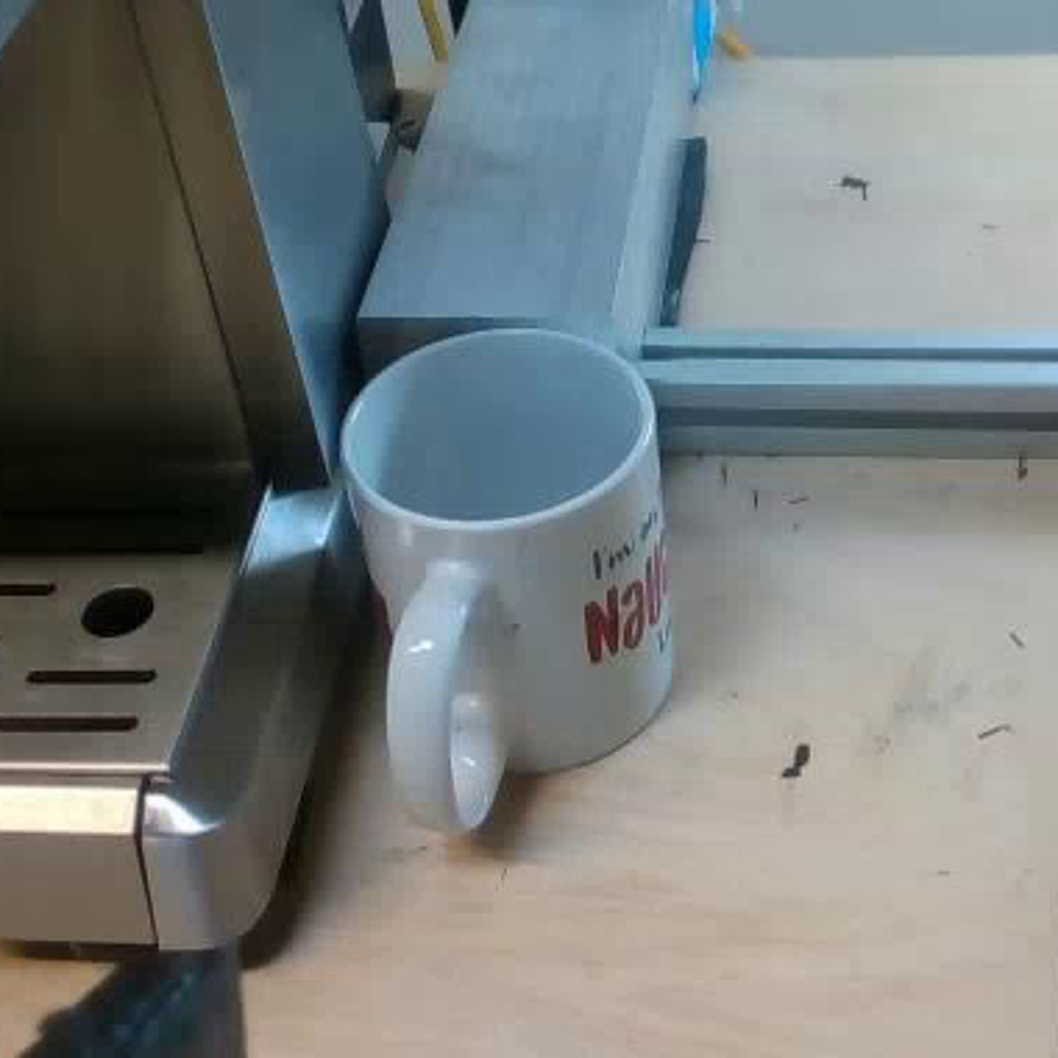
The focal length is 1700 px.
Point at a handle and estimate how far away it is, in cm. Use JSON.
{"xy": [444, 722], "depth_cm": 40.3}
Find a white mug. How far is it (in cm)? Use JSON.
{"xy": [499, 455], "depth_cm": 47.5}
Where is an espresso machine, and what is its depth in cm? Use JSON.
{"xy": [40, 212], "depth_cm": 44.0}
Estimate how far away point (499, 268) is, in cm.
50.8
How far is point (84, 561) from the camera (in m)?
0.466
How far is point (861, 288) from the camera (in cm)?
62.4
